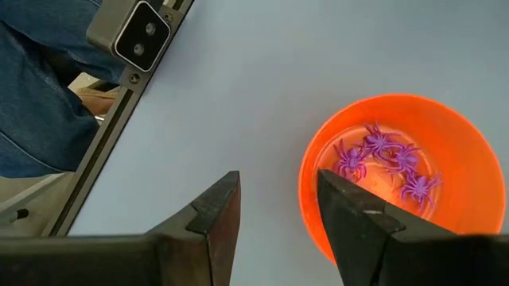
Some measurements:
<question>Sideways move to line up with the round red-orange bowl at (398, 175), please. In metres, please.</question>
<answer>Right by 0.099 metres.</answer>
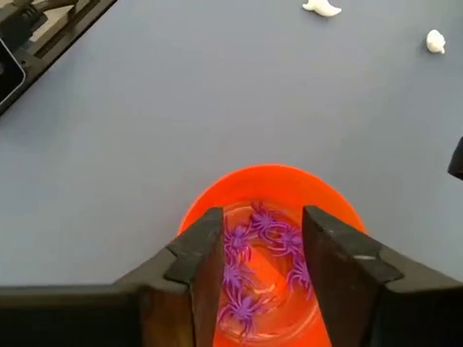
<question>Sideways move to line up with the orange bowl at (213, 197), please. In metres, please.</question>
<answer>Left by 0.021 metres.</answer>
